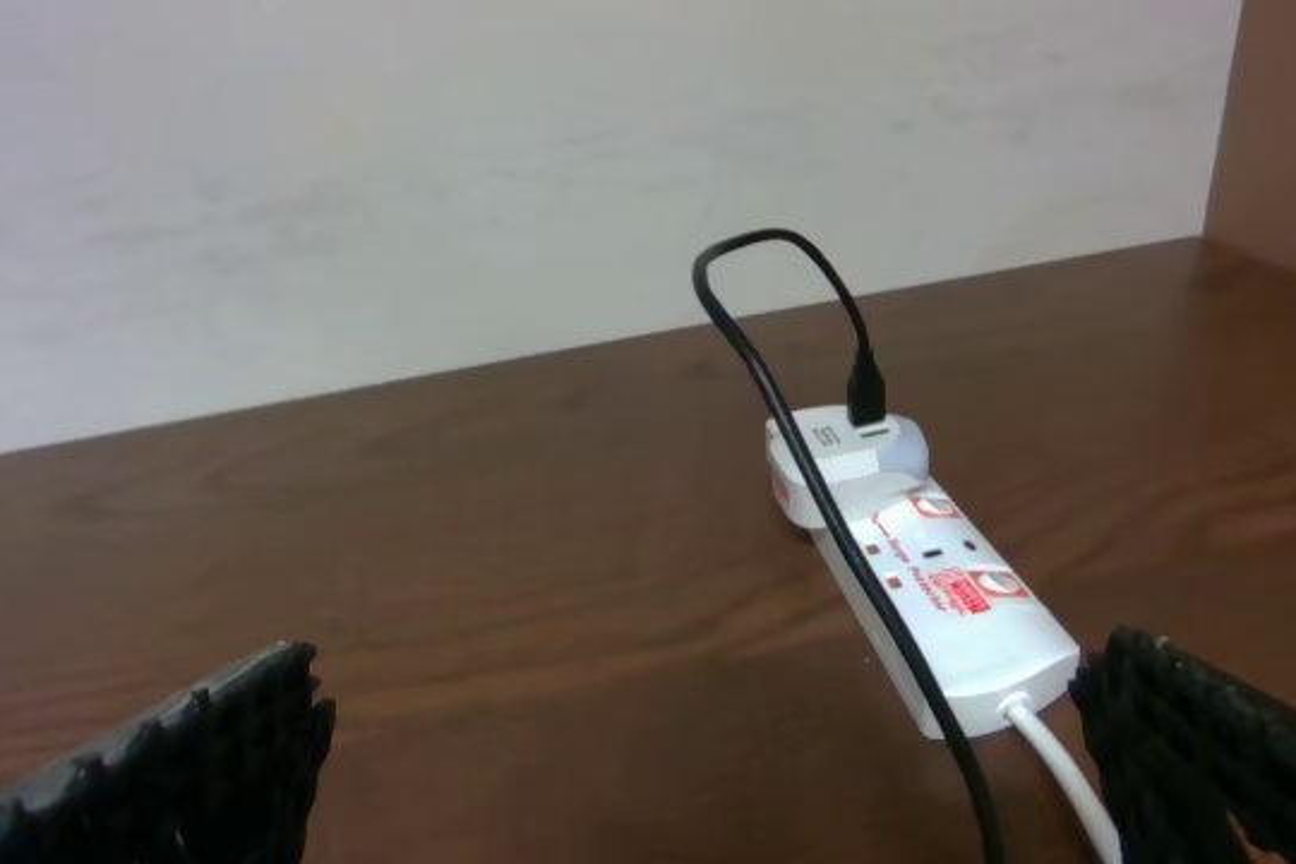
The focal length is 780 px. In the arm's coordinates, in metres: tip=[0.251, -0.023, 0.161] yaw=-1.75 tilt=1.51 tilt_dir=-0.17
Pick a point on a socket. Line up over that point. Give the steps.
Socket: at (930, 577)
Where the gripper would land: below the picture
Offset right in the picture ~ 0.082 m
Offset up in the picture ~ 0.182 m
Picture right, in the arm's axes = (cos(yaw), sin(yaw)) = (cos(-1.75), sin(-1.75)) = (-0.178, -0.984)
Picture up, in the arm's axes = (-sin(yaw), cos(yaw)) = (0.984, -0.178)
Move = offset right * picture right + offset up * picture up = 0.082 * (-0.178, -0.984) + 0.182 * (0.984, -0.178) = (0.164, -0.113) m
New position = tip + move = (0.251, -0.023) + (0.164, -0.113) = (0.415, -0.136) m
Length of the move = sqrt(0.164**2 + (-0.113)**2) = 0.199 m
Lined up before the move (within 0.02 m)? 0.199 >= 0.02, so no
